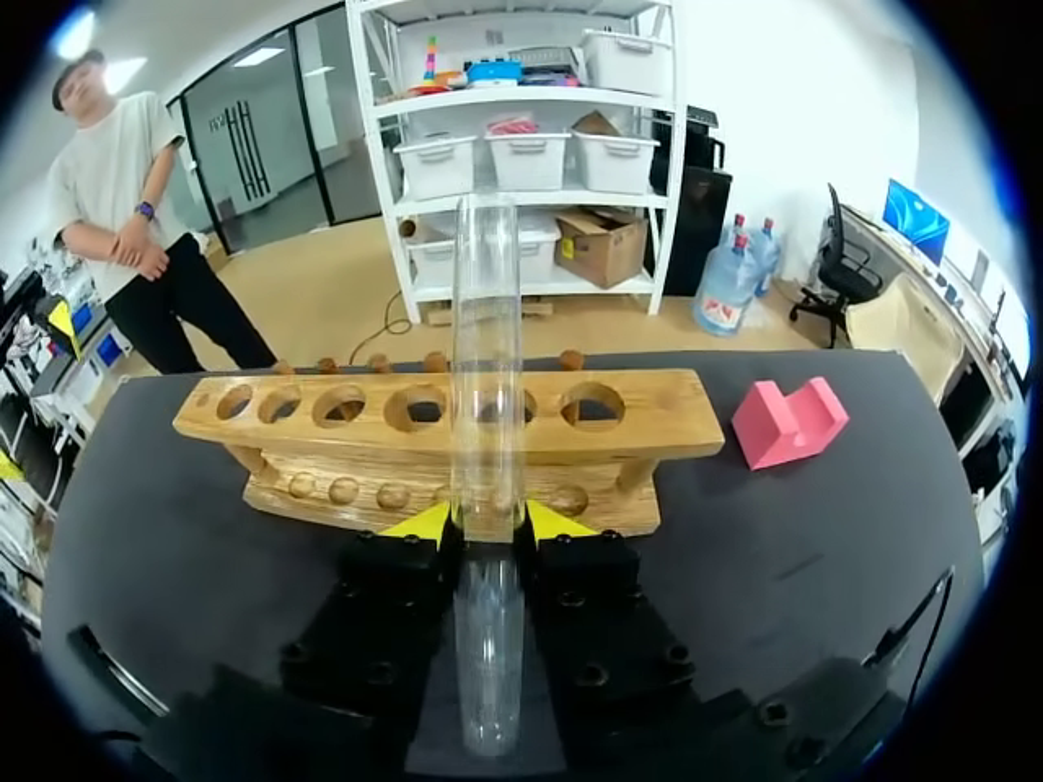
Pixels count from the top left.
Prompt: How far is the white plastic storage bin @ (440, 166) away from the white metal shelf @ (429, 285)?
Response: approx 56.1 centimeters

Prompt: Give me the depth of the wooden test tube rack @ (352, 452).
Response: About 10.8 centimeters from the camera.

